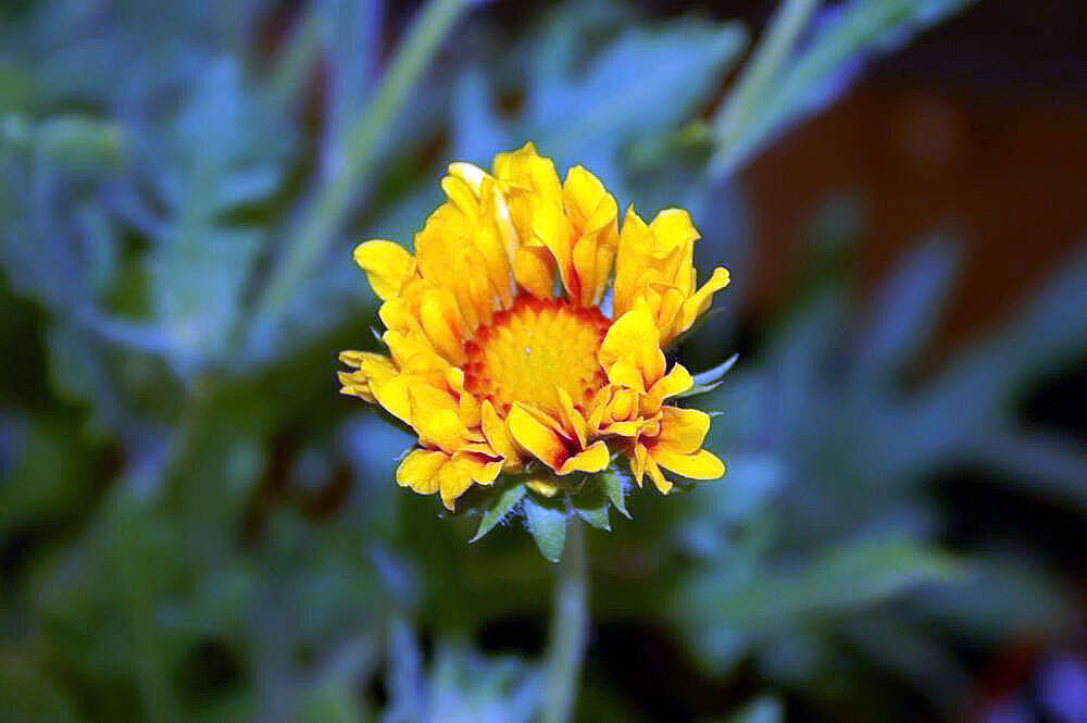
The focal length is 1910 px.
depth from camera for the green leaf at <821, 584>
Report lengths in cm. approx. 33.4 centimeters
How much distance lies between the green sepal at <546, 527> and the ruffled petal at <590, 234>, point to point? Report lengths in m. approx. 0.039 meters
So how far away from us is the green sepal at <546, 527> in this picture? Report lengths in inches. approx. 9.5 inches
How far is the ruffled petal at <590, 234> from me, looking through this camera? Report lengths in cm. approx. 24.8 centimeters
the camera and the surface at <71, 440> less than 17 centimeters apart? no
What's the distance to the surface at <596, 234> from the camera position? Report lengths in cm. approx. 24.8 centimeters
